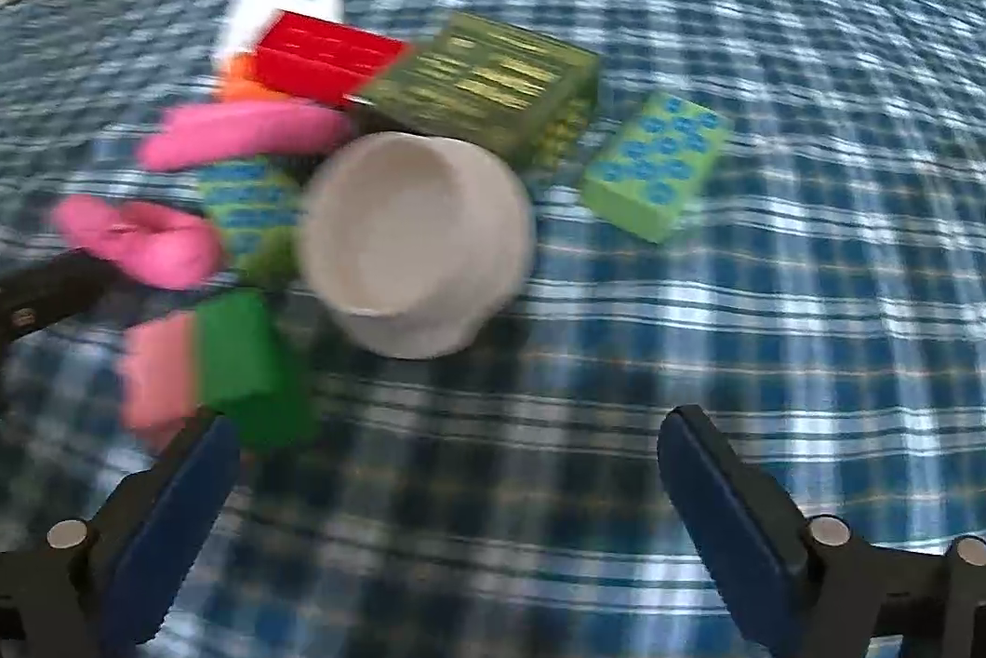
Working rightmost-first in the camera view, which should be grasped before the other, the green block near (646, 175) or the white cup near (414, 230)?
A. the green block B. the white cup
A
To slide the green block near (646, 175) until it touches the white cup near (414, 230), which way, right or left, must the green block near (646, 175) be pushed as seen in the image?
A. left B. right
A
